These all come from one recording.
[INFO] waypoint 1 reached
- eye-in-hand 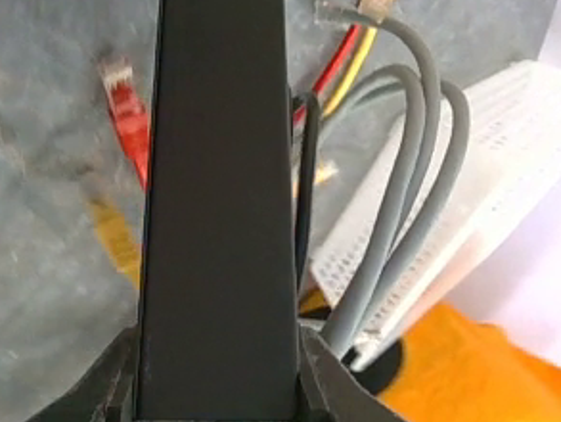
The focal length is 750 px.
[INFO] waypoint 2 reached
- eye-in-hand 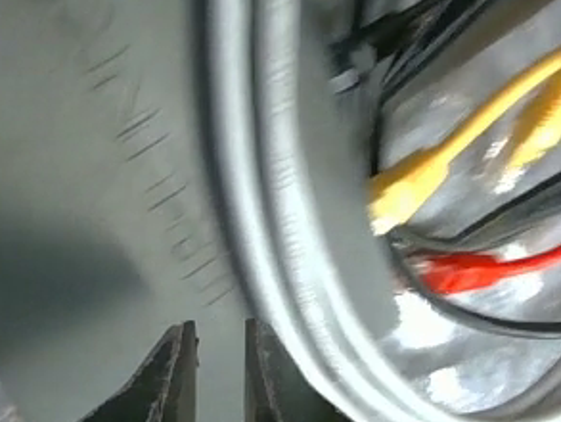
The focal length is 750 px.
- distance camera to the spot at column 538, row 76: 23.5 centimeters
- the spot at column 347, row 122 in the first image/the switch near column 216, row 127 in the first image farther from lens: The spot at column 347, row 122 in the first image
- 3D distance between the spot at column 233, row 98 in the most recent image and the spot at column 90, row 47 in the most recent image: 3.0 centimeters
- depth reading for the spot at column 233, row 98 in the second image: 15.3 centimeters
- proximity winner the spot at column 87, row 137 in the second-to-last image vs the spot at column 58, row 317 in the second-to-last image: The spot at column 87, row 137 in the second-to-last image
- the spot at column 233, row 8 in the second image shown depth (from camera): 14.8 centimeters
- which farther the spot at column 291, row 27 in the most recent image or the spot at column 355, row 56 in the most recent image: The spot at column 355, row 56 in the most recent image
